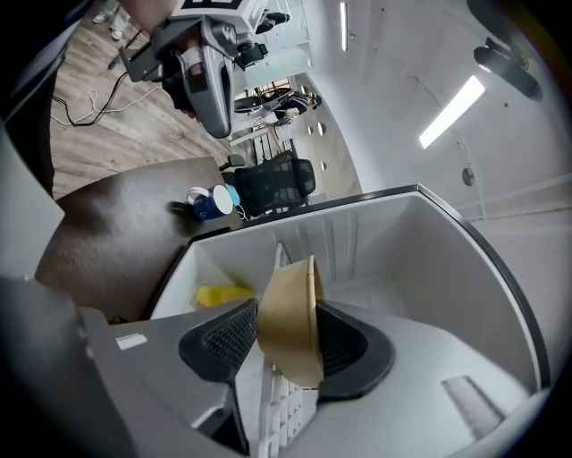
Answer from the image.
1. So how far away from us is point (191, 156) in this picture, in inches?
47.4 inches
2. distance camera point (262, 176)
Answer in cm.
118.4 centimeters
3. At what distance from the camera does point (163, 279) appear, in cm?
19.8 centimeters
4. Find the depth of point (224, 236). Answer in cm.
22.8 centimeters
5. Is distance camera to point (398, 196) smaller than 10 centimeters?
no
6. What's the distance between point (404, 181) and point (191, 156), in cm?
367.5 centimeters
